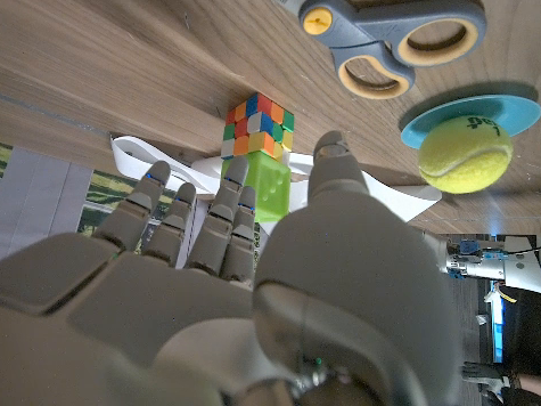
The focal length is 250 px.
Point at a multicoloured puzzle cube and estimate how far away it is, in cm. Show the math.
Location: (259, 122)
Edge pixels: (221, 154), (289, 159)
Size in the image = sqrt((289 - 221)^2 + (159 - 154)^2) = 68 px
Physical size ≈ 7.3 cm
Depth = focal length * physical size / size in the image = 250 * 7.3 / 68 = 26.8 cm
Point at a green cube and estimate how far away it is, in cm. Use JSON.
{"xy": [269, 173], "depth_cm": 25.1}
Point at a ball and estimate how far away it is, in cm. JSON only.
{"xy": [466, 148], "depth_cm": 21.6}
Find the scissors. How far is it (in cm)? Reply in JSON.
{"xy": [358, 31], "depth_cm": 15.9}
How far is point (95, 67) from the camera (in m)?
0.25
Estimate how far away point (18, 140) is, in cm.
48.6
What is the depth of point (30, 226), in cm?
54.2
